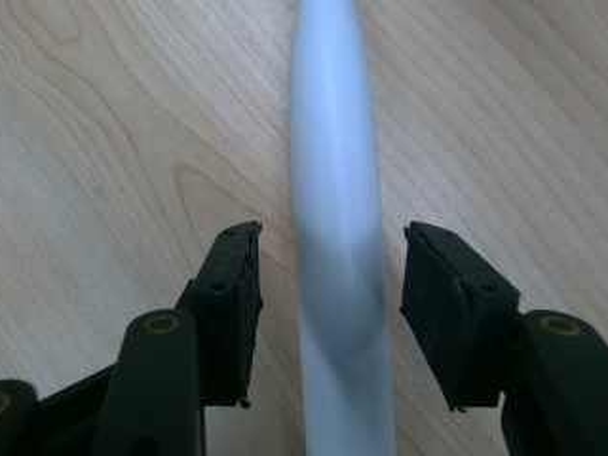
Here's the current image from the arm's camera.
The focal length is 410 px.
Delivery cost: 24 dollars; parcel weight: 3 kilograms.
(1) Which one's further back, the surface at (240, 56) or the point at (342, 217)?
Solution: the surface at (240, 56)
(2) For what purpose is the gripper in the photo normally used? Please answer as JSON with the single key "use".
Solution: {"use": "grasping and holding objects"}
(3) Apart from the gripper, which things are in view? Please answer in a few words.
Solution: A smooth white tapered object and a wood-grain surface.
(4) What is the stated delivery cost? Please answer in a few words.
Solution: 24 dollars
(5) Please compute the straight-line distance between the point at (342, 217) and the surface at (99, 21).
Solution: 4 inches
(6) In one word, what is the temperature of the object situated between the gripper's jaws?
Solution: Unknown
